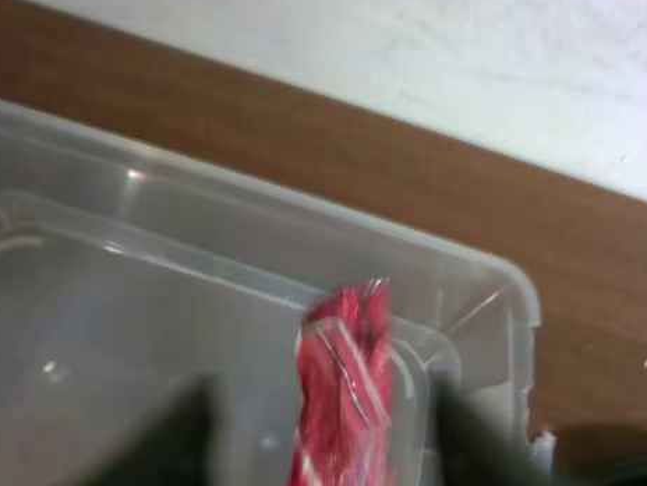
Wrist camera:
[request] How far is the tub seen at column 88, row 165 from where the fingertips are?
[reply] 21 cm in a straight line.
